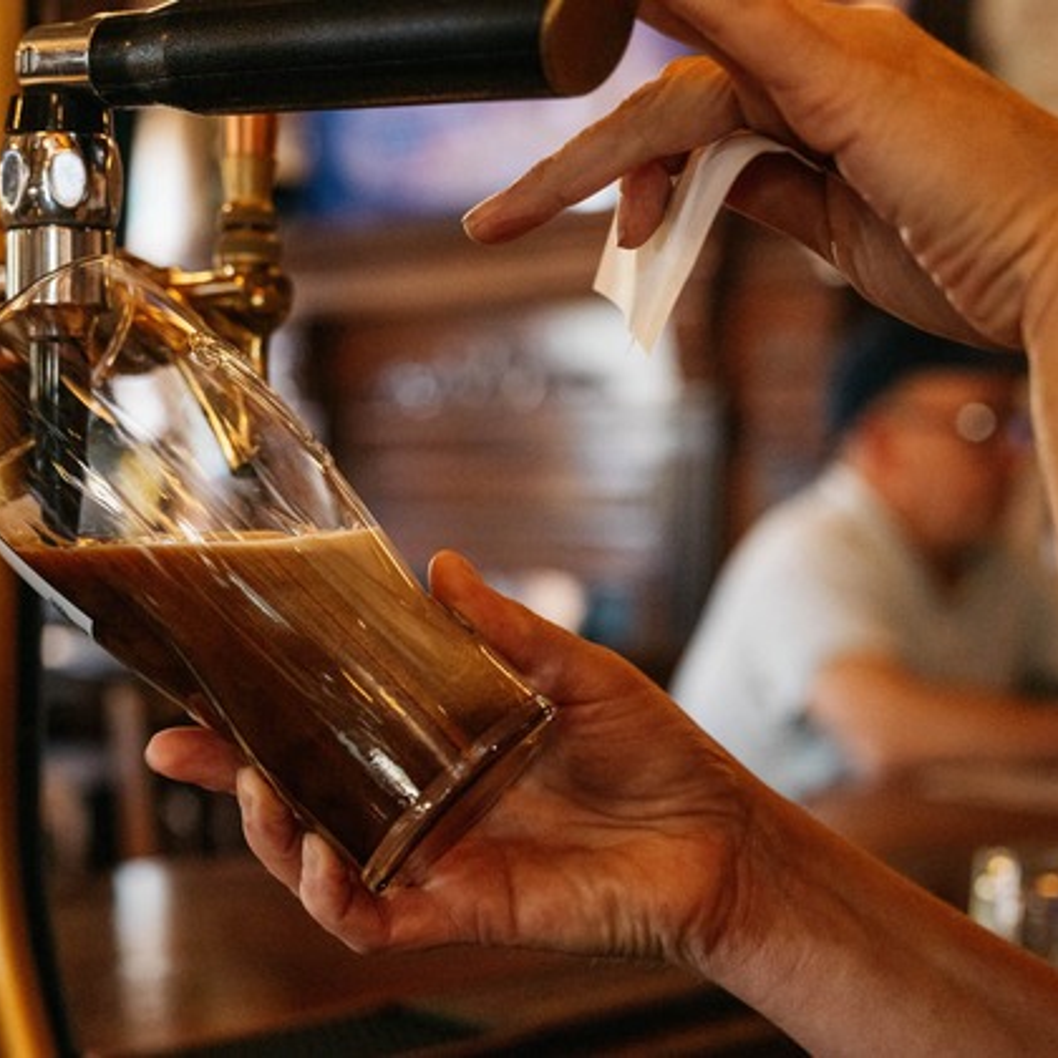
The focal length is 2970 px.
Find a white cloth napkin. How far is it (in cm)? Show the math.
Position in the image: (676, 238)
Edges: (623, 311), (744, 134)
Span in the image = sqrt((744 - 623)**2 + (311 - 134)**2) = 214 px
Real span ~ 5.0 cm
Distance = focal length * real span / span in the image = 2970 * 5.0 / 214 = 69.4 cm
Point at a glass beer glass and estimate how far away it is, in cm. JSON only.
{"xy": [225, 560], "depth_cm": 63.6}
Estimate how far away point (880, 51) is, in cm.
65.3
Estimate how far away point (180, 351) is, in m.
0.649
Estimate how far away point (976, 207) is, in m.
0.661
